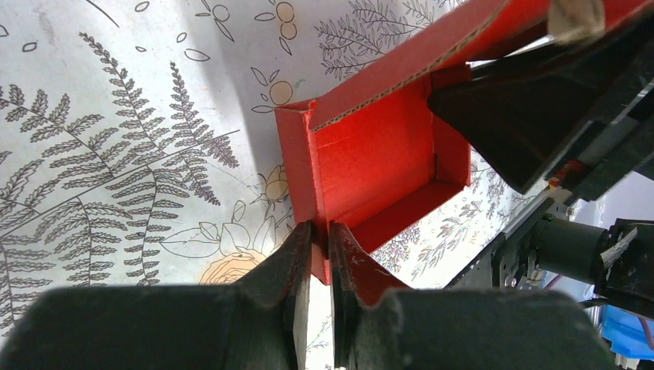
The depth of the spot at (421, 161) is 22 cm.
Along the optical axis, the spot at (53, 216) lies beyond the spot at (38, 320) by 8 cm.
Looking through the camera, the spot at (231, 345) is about 4 cm away.
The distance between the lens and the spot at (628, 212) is 58 cm.
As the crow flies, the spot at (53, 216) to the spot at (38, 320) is 11 cm.
